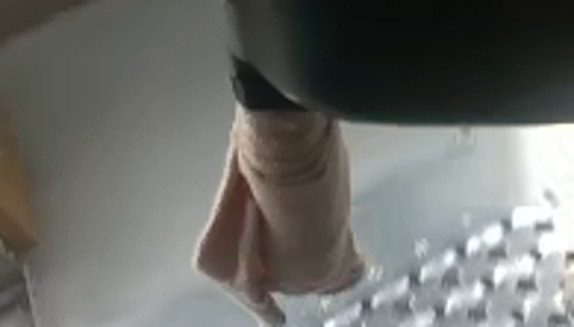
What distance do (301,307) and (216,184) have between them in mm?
1288

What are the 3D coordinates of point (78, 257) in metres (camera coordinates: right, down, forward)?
(-0.351, 0.162, 1.588)

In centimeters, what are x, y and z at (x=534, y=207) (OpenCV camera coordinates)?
(9.1, 1.6, 32.0)

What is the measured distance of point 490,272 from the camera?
0.304m

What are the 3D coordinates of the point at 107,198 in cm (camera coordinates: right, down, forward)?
(-32.2, 6.6, 169.3)

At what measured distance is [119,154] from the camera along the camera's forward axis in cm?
179.3

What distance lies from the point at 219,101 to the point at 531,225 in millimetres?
1525

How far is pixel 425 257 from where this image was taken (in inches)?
12.68

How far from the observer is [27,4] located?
7.906ft

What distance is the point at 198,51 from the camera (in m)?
2.009

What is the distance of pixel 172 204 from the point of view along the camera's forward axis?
5.271ft

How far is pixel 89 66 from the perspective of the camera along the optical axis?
2.135 meters

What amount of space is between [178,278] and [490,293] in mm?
1186

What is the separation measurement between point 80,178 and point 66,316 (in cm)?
36.9

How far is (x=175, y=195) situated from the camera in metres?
1.624

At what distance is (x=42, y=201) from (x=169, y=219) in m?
0.309

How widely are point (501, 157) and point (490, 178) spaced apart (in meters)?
0.012

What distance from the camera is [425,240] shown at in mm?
328
